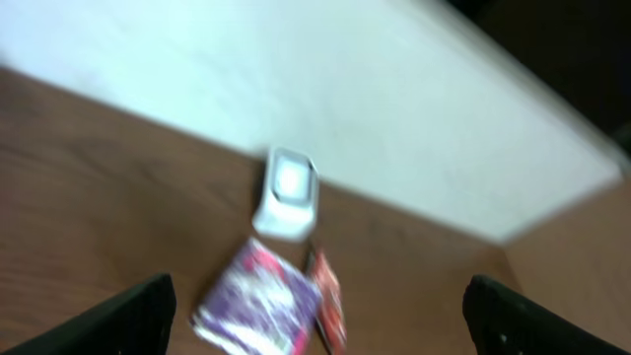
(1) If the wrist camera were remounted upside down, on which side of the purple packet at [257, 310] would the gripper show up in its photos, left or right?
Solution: left
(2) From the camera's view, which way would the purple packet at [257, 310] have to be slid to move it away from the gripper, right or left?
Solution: left
